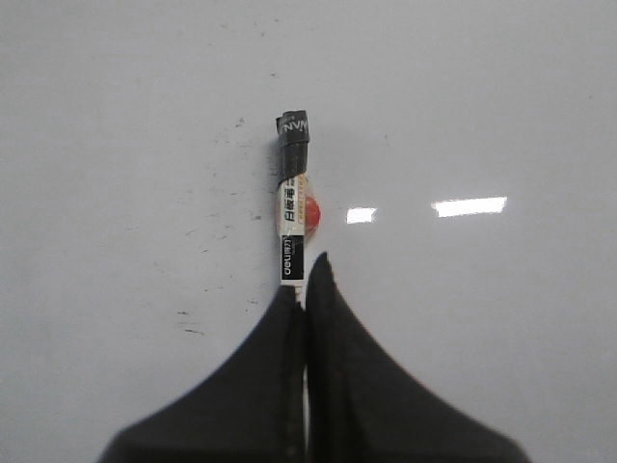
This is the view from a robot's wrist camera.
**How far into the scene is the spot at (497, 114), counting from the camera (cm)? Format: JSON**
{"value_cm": 33.7}

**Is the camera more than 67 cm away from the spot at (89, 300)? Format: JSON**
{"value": false}

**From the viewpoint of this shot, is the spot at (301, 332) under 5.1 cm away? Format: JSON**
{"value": false}

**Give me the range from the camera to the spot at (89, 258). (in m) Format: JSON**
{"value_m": 0.337}

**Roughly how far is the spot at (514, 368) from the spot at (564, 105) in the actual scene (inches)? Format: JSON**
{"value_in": 7.3}

